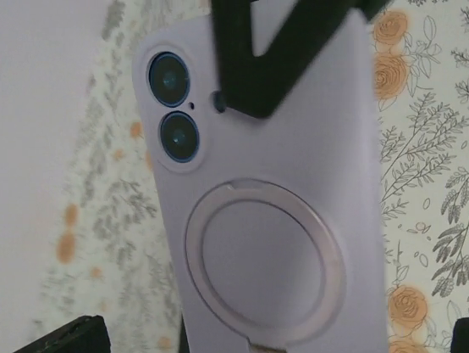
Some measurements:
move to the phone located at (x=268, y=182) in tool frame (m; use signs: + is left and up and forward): (0.004, 0.032, 0.026)
